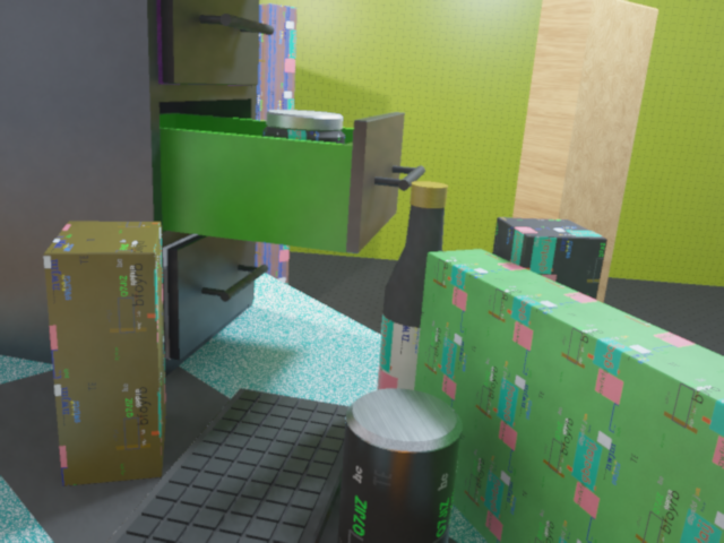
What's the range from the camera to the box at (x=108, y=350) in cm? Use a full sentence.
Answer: The distance between the camera and the box at (x=108, y=350) comes out to 45.7 cm.
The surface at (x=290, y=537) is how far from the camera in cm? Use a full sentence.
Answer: The z-distance from the camera to the surface at (x=290, y=537) is 41.9 cm.
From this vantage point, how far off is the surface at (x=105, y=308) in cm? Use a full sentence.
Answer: From the lens, the surface at (x=105, y=308) is about 44.7 cm away.
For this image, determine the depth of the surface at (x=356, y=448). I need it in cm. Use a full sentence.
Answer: Relative to the camera, the surface at (x=356, y=448) sits at a depth of 38.3 cm.
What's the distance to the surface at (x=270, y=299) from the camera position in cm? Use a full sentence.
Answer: The picture puts the surface at (x=270, y=299) at a depth of 90.8 cm.
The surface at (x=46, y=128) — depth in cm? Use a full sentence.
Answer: The camera depth at the surface at (x=46, y=128) is 59.5 cm.
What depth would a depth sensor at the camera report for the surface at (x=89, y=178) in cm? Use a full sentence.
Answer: The surface at (x=89, y=178) is at a depth of 59.9 cm.
